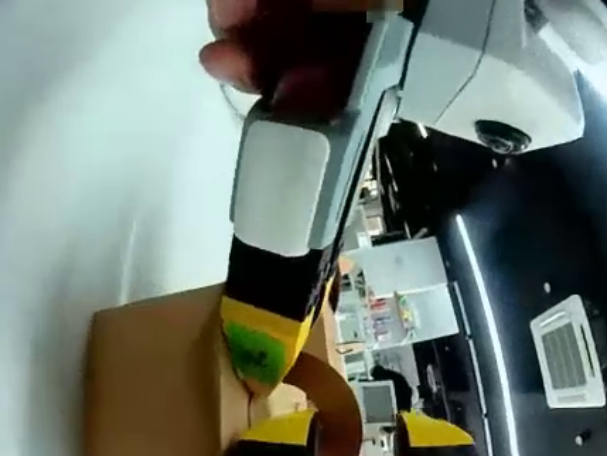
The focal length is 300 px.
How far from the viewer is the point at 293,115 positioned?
0.067 m

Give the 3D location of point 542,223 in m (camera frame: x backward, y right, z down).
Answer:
(-2.073, 2.131, -0.132)

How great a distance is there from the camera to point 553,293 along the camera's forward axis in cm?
191.7

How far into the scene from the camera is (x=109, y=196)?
14.6 centimetres

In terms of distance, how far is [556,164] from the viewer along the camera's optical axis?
1.776 meters

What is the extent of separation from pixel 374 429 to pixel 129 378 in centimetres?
286.6

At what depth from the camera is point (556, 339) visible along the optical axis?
5.519ft

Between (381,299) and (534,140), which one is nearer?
(534,140)

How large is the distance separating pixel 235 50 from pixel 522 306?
3422 millimetres

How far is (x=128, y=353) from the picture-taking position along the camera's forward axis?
10.4 centimetres

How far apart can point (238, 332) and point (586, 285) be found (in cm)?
258.7

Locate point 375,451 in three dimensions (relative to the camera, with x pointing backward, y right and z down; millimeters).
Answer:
(-2283, 635, 2192)

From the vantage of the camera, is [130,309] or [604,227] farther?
[604,227]

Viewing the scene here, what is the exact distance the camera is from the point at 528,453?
1.948m

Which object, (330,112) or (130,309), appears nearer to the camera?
(330,112)

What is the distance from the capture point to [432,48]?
6.5cm

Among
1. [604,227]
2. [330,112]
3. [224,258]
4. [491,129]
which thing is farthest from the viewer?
[604,227]

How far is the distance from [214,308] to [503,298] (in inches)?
145.93

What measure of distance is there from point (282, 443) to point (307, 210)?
70 mm

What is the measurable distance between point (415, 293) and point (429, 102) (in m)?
4.129

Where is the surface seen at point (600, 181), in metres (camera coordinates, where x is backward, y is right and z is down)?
(-1.287, 2.009, -0.444)

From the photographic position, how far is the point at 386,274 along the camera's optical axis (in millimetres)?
4689

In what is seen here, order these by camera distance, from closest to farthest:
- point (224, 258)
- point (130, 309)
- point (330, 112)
point (330, 112)
point (130, 309)
point (224, 258)
